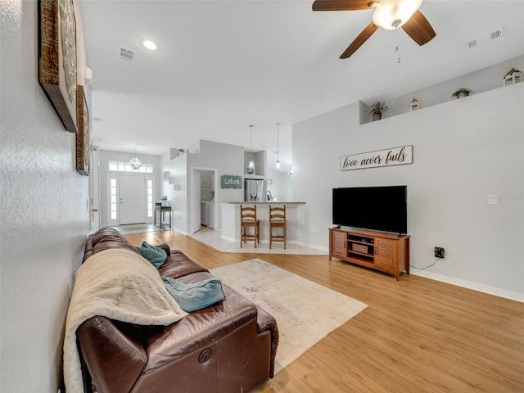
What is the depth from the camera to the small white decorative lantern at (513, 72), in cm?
251.2
